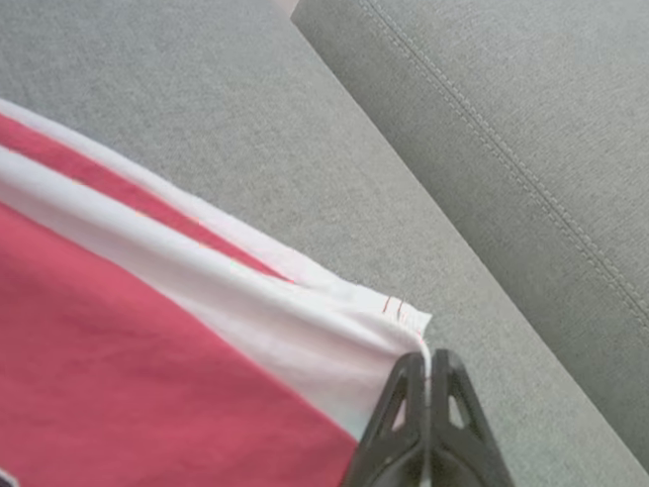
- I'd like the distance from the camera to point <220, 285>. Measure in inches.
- 6.6 inches
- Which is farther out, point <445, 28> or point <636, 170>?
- point <445, 28>
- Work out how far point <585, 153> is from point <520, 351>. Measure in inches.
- 7.3 inches
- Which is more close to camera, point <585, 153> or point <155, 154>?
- point <155, 154>
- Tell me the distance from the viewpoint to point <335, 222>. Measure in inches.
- 8.4 inches
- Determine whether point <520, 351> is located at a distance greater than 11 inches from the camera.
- no
